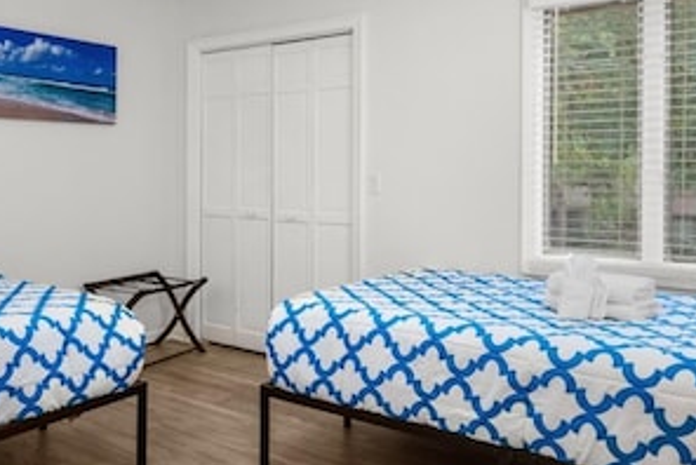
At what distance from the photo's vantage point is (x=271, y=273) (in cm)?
495

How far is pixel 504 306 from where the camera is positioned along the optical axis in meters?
3.17

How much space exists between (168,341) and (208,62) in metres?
2.05

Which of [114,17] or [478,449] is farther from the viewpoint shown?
[114,17]

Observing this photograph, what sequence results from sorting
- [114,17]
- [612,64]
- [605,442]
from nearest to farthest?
[605,442] < [612,64] < [114,17]

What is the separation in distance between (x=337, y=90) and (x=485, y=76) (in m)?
0.95

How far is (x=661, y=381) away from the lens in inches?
95.0

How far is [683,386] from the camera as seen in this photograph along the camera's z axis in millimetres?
2389

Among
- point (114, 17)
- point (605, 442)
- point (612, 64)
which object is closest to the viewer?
point (605, 442)

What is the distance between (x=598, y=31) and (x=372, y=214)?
1563 mm

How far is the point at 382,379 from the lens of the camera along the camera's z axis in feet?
9.29

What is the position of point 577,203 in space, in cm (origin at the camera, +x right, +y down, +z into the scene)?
(114, -17, 400)

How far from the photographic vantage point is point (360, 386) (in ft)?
9.44

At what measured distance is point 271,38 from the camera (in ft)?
15.6

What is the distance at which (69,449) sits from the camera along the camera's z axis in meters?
3.16

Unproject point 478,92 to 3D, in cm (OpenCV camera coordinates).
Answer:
(69, -78, 413)

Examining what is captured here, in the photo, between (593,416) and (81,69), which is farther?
(81,69)

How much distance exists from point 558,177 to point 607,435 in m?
1.83

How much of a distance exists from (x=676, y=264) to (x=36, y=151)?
349cm

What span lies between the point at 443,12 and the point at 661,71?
1.15 m

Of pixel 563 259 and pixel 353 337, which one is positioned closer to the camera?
pixel 353 337

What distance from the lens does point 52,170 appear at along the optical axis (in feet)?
14.0

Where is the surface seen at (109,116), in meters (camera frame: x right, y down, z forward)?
(-1.60, -0.78, 4.61)
